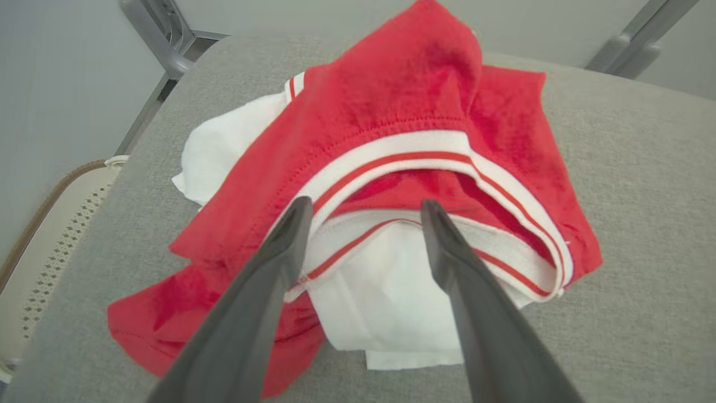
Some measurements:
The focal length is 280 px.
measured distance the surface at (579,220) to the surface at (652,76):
70cm.
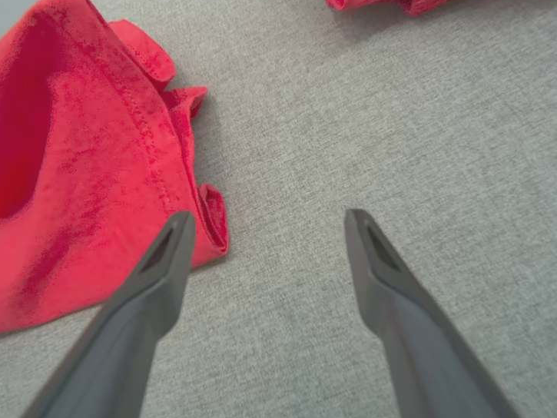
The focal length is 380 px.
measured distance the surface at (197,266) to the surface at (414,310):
11cm.
